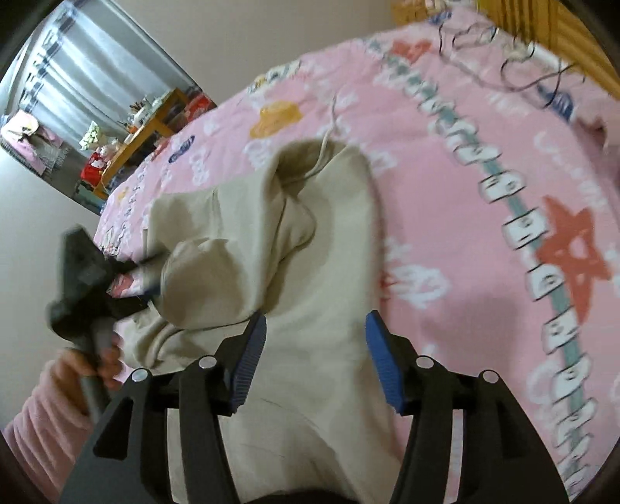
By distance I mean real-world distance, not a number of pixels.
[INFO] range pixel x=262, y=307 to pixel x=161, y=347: 22cm
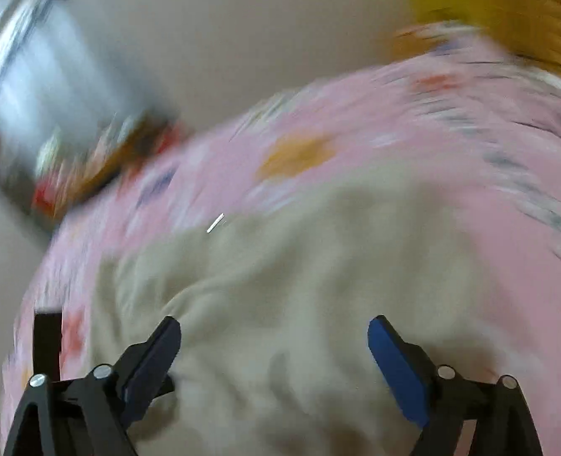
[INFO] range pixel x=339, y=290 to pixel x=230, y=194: 26cm
